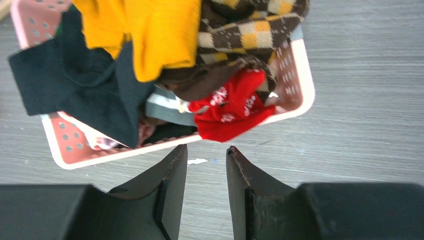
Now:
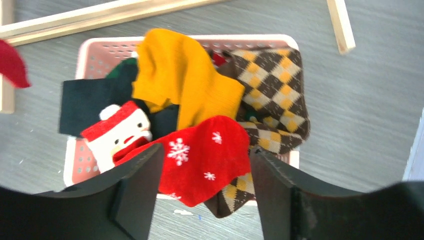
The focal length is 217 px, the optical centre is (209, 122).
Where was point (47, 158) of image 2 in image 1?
[48, 150]
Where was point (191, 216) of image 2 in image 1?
[206, 162]
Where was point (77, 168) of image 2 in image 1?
[65, 147]
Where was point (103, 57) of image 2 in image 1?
[46, 17]
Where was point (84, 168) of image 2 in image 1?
[75, 146]
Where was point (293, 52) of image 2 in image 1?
out of view
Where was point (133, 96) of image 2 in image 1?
[88, 46]
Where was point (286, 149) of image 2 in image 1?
[280, 36]
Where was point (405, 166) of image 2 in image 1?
out of view
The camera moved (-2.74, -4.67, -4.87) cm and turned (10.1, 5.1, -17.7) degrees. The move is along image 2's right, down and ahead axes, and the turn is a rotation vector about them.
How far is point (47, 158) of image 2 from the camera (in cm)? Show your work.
Same point in image 1: (48, 150)
Lens distortion: small
Without the rotation = (48, 150) rotated by (-10.1, -5.1, 17.7) degrees = (5, 134)
Parallax in x = 5 - 47 = -42 px
Pixels from centre = 5 - 209 = -204 px
Depth = (focal length * move right - pixels from centre * move ahead) / parallax = (217 * (-2.74) - (-204) * (-4.87)) / (-42) = (-594.58 - 993.48) / (-42) = -1588.06 / (-42) = 37.8 cm
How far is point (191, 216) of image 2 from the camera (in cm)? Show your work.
Same point in image 1: (206, 162)
Lens distortion: small
Without the rotation = (206, 162) rotated by (-10.1, -5.1, 17.7) degrees = (167, 197)
Parallax in x = 167 - 191 = -24 px
Pixels from centre = 167 - 209 = -42 px
Depth = (focal length * move right - pixels from centre * move ahead) / parallax = (217 * (-2.74) - (-42) * (-4.87)) / (-24) = (-594.58 - 204.54) / (-24) = -799.12 / (-24) = 33.3 cm
